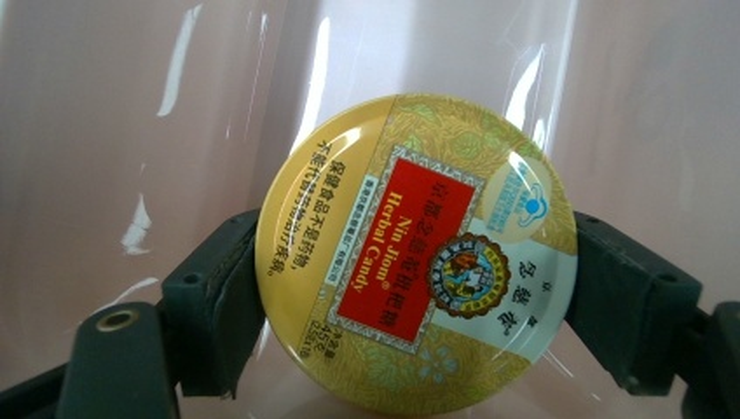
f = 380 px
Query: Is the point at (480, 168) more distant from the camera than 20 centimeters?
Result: No.
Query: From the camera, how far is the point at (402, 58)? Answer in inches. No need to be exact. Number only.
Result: 8
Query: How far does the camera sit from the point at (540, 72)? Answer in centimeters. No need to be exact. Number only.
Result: 20
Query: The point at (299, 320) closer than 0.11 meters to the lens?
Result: Yes.
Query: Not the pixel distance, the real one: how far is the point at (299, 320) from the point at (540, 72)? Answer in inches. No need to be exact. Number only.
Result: 7
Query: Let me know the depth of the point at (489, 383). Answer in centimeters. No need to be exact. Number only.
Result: 7
